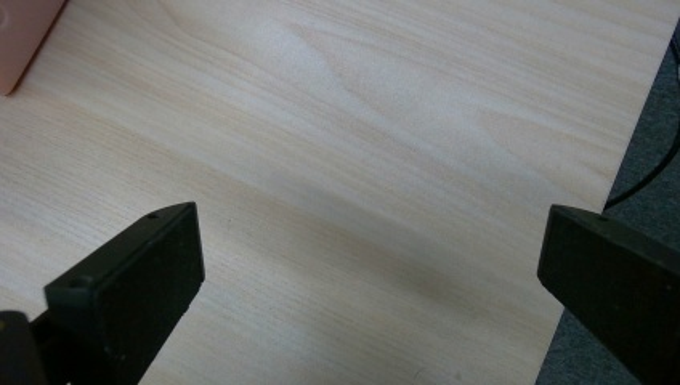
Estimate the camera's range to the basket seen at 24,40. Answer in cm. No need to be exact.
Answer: 15 cm.
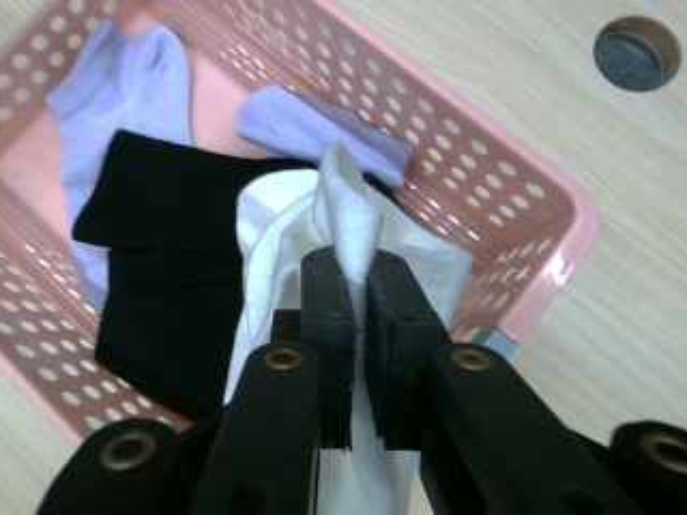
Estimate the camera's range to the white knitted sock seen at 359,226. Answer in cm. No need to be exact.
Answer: 11 cm.
